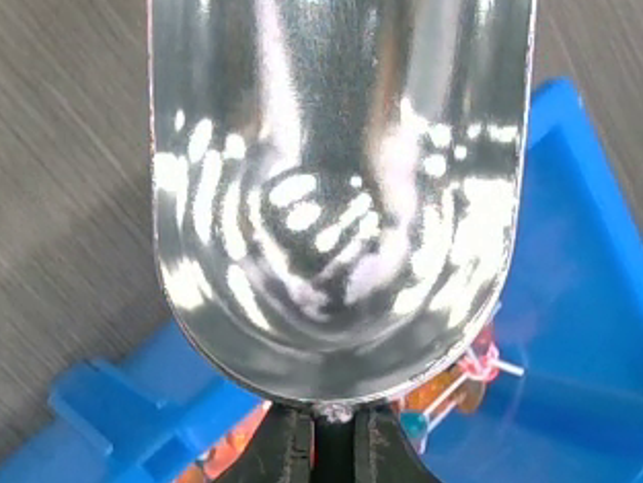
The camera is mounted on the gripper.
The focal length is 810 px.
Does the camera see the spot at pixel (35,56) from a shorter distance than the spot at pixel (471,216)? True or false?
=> False.
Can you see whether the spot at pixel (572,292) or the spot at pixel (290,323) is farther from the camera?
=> The spot at pixel (572,292) is deeper.
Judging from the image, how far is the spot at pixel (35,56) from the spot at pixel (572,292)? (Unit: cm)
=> Estimated: 21.4 cm.
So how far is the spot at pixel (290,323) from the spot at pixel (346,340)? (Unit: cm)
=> About 0.9 cm apart.
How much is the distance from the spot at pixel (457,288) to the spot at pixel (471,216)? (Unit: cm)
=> Around 1.1 cm.
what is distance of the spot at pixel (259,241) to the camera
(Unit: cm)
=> The camera is 12.2 cm from the spot at pixel (259,241).
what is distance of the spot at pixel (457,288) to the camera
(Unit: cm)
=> It's roughly 12.4 cm from the lens.
